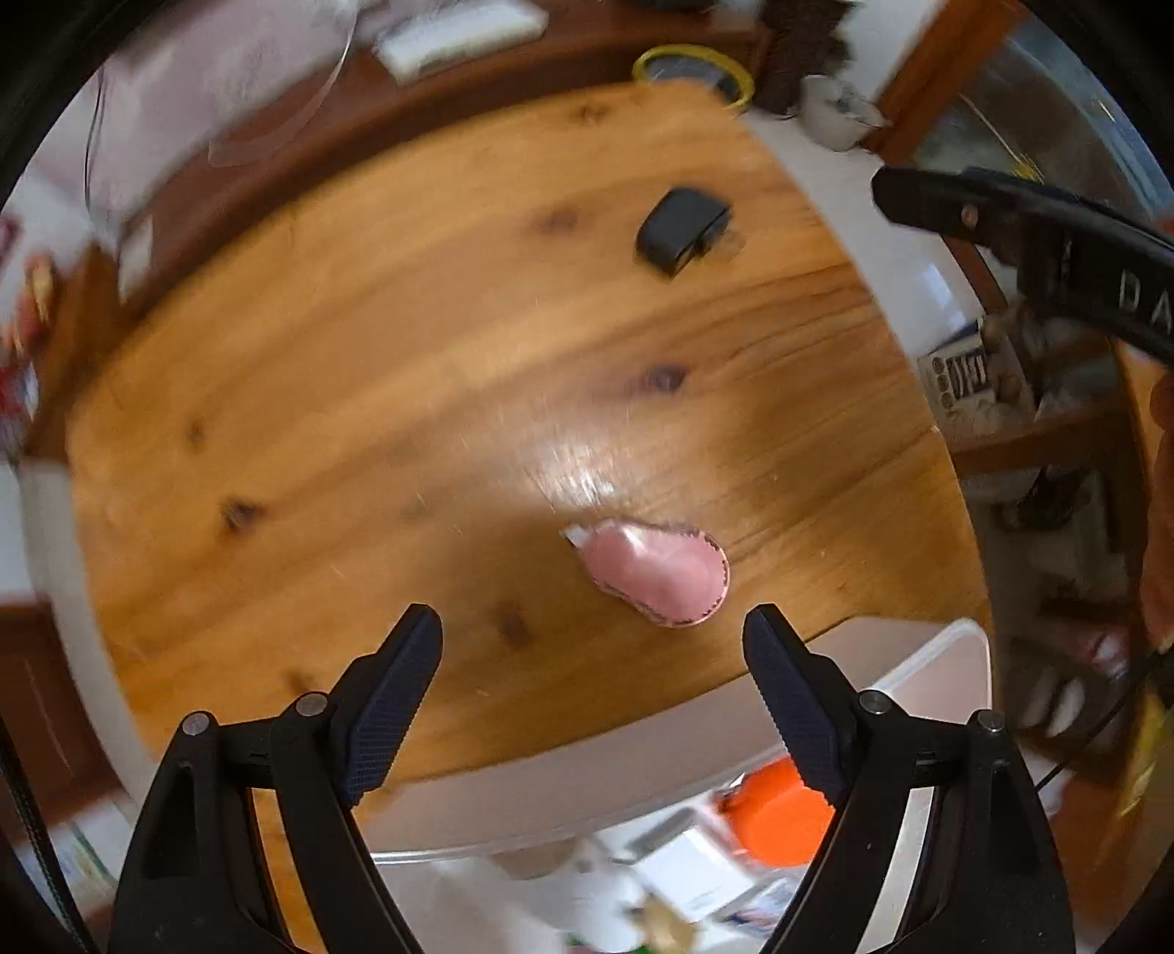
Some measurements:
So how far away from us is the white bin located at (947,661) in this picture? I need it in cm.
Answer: 15.1 centimeters
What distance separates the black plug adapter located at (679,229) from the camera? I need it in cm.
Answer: 20.3 centimeters
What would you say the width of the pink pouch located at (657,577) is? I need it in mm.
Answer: 39 millimeters
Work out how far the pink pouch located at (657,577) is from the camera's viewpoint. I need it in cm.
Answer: 19.6 centimeters
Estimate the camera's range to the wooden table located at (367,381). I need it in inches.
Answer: 8.4 inches
